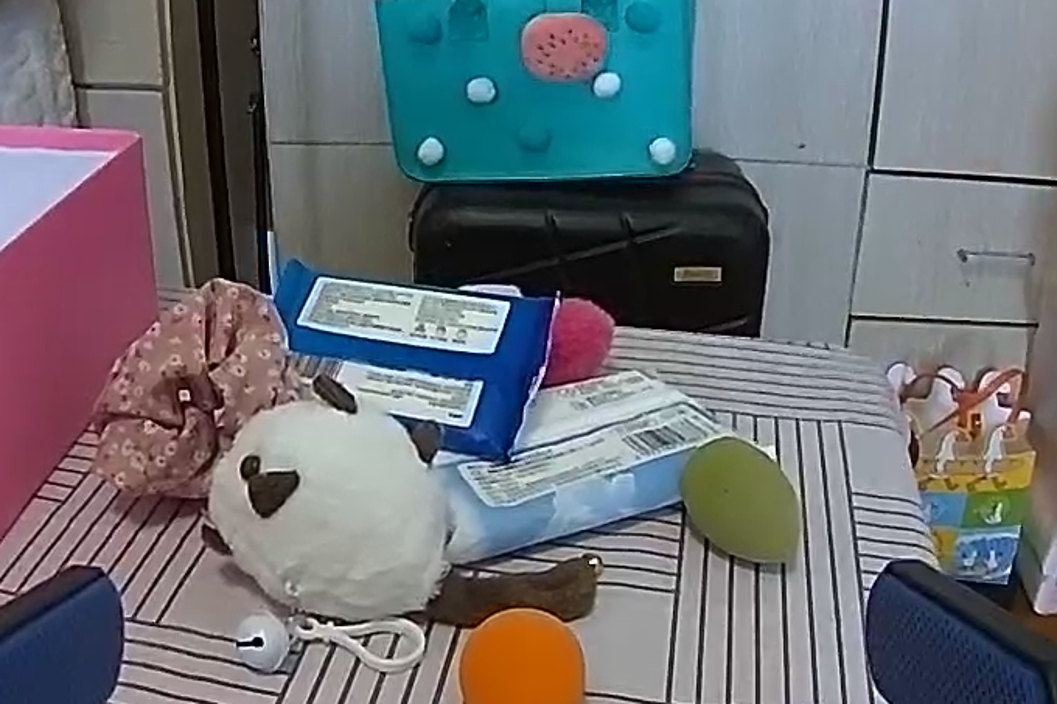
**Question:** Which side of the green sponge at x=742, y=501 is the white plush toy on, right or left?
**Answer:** Left

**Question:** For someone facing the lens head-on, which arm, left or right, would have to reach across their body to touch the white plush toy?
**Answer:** Left

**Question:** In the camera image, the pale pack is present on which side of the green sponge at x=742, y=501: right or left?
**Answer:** Left

